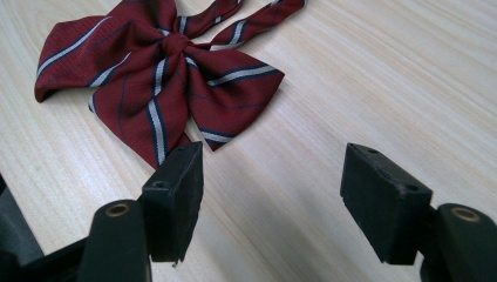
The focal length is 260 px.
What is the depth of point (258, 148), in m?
0.140
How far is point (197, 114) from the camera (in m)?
0.142
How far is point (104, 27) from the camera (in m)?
0.158
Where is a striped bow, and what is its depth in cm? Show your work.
Location: (158, 76)
Opposite edges: (35, 84), (279, 84)
Span in the image = 279 - 35 = 244 px
True span ≈ 14.4 cm
Distance from the camera = focal length * true span / span in the image = 260 * 14.4 / 244 = 15.3 cm
